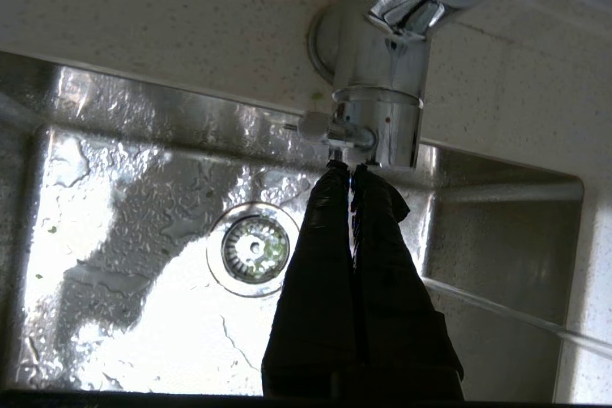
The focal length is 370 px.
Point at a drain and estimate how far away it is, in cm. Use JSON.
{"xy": [253, 237], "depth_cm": 44.5}
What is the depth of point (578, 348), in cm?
31.5
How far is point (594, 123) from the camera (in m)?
0.304
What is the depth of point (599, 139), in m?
0.307
